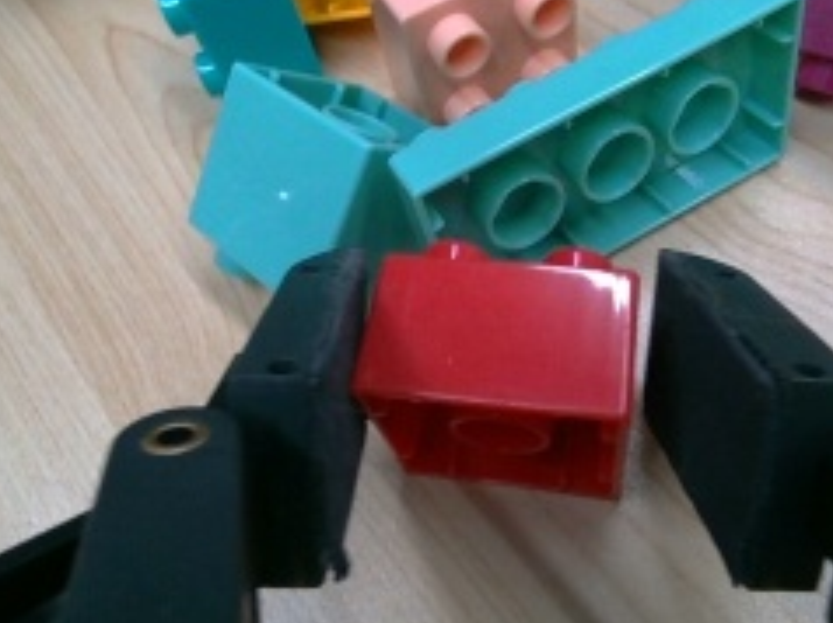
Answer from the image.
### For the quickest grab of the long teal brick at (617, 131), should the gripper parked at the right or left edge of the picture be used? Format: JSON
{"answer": "right"}

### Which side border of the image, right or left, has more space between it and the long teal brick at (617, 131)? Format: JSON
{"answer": "left"}

